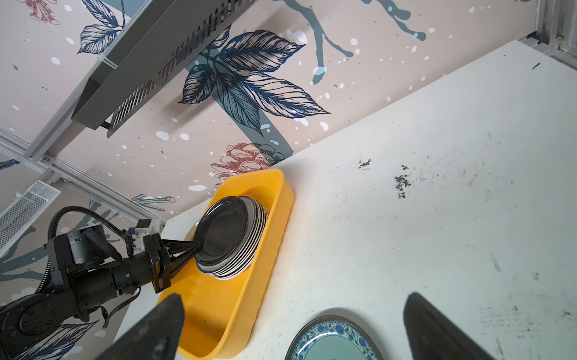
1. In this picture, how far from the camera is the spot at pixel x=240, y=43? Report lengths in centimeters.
approx. 47.2cm
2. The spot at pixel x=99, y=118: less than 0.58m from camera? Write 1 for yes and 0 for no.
1
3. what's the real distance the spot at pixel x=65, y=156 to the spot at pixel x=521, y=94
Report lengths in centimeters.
approx. 111.8cm
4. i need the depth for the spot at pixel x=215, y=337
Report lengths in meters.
approx. 0.434m
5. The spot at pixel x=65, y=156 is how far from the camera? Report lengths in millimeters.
approx. 701mm
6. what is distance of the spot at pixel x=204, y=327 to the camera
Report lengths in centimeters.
approx. 46.6cm
